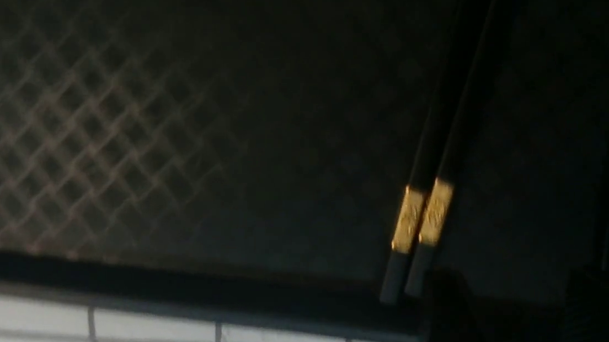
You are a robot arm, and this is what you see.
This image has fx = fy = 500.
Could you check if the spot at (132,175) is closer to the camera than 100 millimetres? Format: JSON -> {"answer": false}
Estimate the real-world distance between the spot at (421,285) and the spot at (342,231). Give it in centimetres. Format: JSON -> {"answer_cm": 3.4}
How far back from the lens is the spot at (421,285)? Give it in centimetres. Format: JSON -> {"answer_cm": 17.4}
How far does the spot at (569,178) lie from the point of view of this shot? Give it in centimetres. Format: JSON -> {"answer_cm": 16.2}
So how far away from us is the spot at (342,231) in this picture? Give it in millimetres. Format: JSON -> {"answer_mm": 170}
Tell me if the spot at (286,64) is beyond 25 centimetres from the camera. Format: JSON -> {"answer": false}
